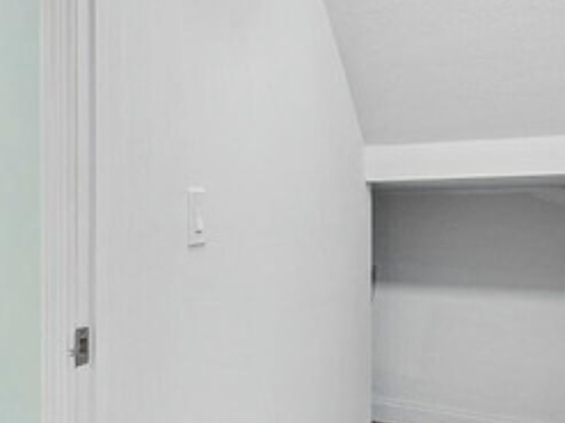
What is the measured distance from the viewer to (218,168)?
1487 mm

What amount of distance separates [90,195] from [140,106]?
23cm

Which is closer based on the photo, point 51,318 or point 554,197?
point 51,318

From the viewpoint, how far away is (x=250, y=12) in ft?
5.43

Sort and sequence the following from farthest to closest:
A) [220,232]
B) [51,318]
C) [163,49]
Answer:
[220,232] > [163,49] > [51,318]

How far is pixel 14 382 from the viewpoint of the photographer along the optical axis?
1.04m

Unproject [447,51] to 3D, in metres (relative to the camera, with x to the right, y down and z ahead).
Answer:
(0.48, -0.50, 2.33)

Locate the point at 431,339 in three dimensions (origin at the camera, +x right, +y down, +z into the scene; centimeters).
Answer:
(69, 64, 358)

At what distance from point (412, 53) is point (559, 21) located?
39cm

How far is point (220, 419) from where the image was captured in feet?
4.88

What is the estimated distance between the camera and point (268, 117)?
177 cm

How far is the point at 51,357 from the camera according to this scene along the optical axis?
0.99m

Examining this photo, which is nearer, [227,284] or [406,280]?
[227,284]

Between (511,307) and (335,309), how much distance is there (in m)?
1.39

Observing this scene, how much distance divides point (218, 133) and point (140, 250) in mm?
415

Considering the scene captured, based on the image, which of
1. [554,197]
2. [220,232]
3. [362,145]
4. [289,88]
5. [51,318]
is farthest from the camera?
[554,197]

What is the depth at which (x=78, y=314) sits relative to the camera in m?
1.00

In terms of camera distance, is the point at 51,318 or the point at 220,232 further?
the point at 220,232

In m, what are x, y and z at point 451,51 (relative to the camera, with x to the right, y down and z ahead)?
(0.49, -0.50, 2.32)

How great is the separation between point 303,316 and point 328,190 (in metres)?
0.46

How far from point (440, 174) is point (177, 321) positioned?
5.34ft

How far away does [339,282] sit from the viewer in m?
2.42

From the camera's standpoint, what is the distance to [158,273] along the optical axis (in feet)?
4.05
